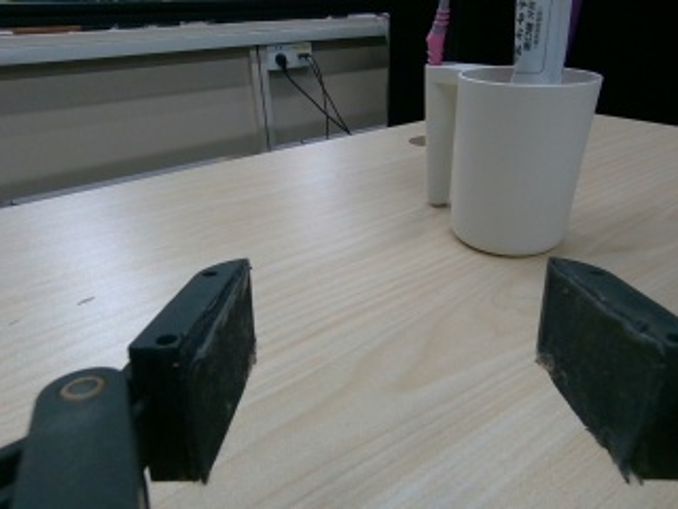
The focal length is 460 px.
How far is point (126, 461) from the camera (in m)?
0.052
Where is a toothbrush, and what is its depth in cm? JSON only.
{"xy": [439, 26], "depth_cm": 29.1}
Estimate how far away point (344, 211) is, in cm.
34.5
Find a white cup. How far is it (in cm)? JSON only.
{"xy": [524, 121], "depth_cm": 23.1}
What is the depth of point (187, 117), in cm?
158.6
